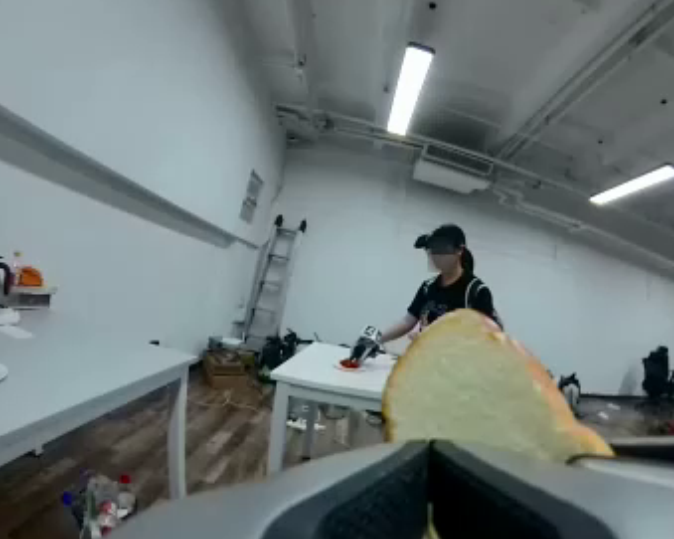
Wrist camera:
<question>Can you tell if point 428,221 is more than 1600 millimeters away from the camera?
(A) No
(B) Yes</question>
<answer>(B)</answer>
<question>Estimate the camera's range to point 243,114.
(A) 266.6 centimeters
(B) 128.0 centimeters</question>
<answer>(A)</answer>
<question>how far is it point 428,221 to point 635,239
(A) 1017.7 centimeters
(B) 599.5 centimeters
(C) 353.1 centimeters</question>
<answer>(C)</answer>
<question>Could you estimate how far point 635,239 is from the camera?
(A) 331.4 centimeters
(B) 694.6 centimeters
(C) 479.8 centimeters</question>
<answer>(A)</answer>
